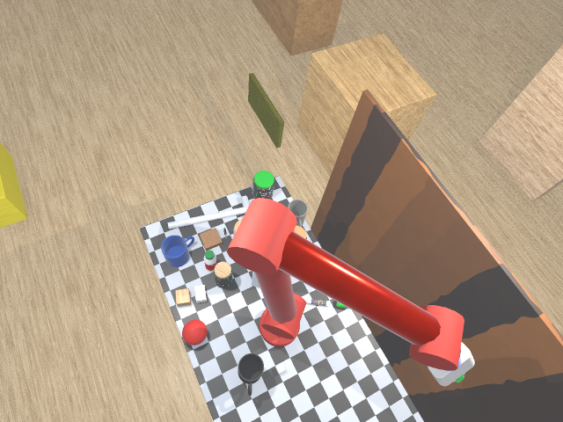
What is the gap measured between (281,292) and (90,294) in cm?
166.0

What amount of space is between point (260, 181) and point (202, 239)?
303 millimetres

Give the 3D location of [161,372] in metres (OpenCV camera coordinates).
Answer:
(-0.624, 0.838, 2.009)

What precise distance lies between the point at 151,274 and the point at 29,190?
38.60 inches

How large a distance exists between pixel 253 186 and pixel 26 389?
5.152ft

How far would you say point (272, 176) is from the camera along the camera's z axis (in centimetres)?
146.8

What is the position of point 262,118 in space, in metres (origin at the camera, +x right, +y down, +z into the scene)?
(-0.137, -0.673, 2.804)

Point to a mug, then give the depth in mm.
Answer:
(176,249), 1408 mm

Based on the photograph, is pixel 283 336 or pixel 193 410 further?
pixel 193 410

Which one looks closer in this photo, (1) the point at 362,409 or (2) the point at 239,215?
(1) the point at 362,409

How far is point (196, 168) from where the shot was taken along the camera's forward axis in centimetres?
262.5

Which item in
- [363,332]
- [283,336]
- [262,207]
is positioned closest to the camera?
[262,207]

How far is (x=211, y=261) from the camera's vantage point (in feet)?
4.29

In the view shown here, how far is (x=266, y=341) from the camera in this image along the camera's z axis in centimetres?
128.5

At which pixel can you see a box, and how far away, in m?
[210,239], 1.419 m

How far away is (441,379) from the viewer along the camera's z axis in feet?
3.17

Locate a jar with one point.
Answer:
(223, 274)

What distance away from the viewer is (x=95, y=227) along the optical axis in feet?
7.71

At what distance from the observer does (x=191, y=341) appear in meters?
1.21

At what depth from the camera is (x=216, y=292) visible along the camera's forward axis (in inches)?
53.24
